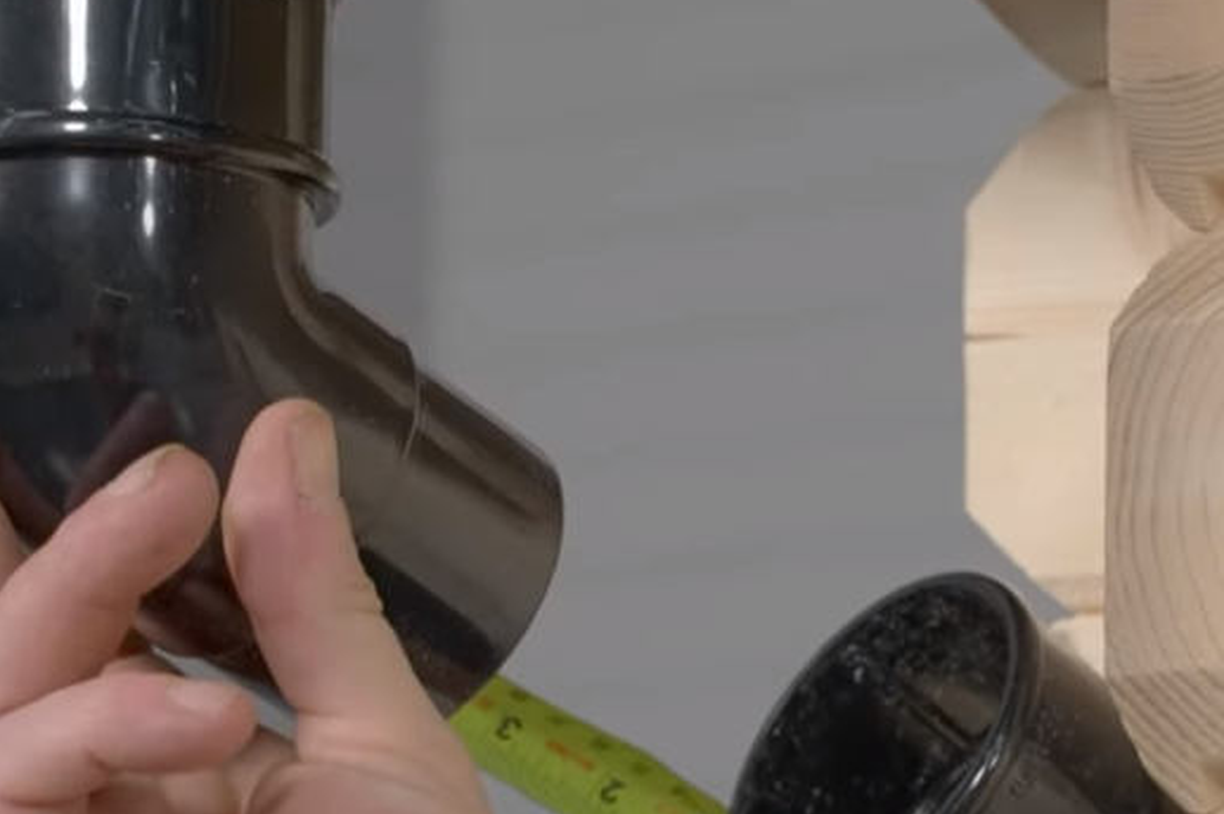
What's the distance from my viewpoint to the wooden beam @ [1054, 337]?
[1] 0.540 metres
[2] 0.891 metres
-> [2]
Estimate the true distance between the yellow tape measure @ [604, 791] and the wooden beam @ [1054, 337].
[1] 0.165 metres
[2] 0.243 metres
-> [1]
depth of the yellow tape measure
[1] 0.523 metres
[2] 0.854 metres
-> [2]
